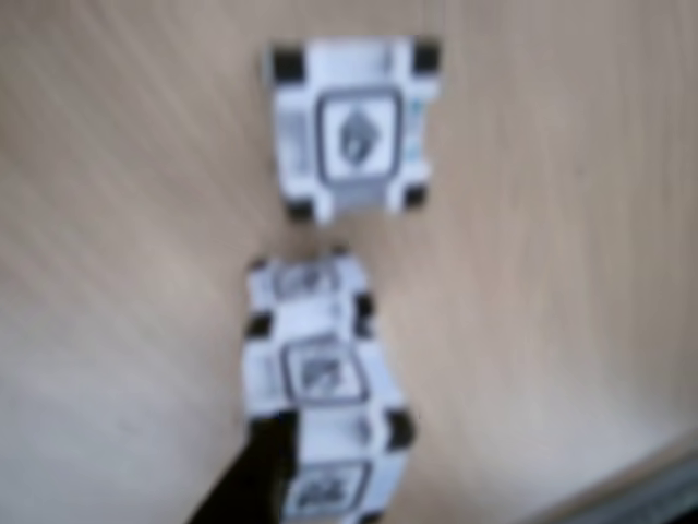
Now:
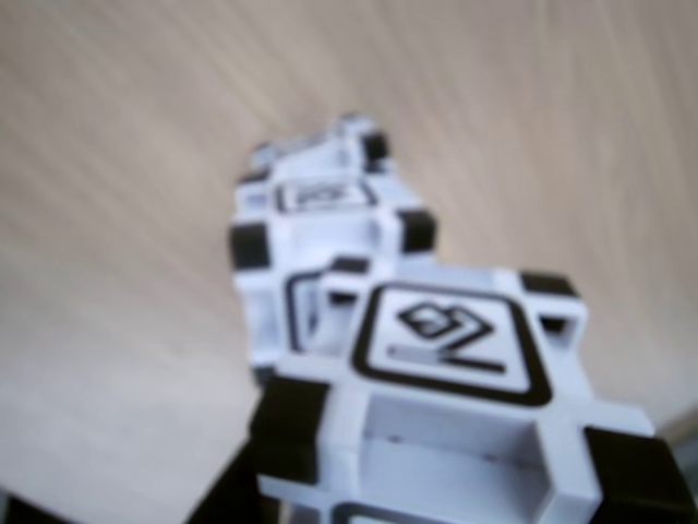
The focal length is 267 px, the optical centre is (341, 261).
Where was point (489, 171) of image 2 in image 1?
[535, 139]
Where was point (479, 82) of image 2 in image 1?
[547, 26]
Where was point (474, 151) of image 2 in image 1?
[525, 110]
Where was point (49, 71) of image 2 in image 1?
out of view
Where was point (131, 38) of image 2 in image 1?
out of view
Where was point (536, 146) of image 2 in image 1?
[593, 121]
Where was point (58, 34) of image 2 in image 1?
out of view
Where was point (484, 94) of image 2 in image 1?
[550, 42]
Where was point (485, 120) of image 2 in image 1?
[545, 75]
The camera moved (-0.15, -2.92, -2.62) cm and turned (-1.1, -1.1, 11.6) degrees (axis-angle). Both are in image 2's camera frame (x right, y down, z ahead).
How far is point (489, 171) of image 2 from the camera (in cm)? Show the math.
Match in image 1: (535, 139)
Lens distortion: small
Corrected for the turn = (535, 139) rotated by (1.1, 1.1, -11.6) degrees = (515, 93)
Parallax in y = 93 − 171 = -78 px
Pixels from centre = 93 − 261 = -168 px
Depth = (focal length × move down − pixels from centre × move ahead) / parallax = (267 × (-2.92) − (-168) × (-2.62)) / (-78) = (-779.64 − 440.16) / (-78) = -1219.8 / (-78) = 15.6 cm
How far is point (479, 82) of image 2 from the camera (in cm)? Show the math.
Match in image 1: (547, 26)
Lens distortion: small
Corrected for the turn = (547, 26) rotated by (1.1, 1.1, -11.6) degrees = (505, -25)
Parallax in y = -25 − 82 = -107 px
Pixels from centre = -25 − 261 = -286 px
Depth = (focal length × move down − pixels from centre × move ahead) / parallax = (267 × (-2.92) − (-286) × (-2.62)) / (-107) = (-779.64 − 749.32) / (-107) = -1528.96 / (-107) = 14.3 cm
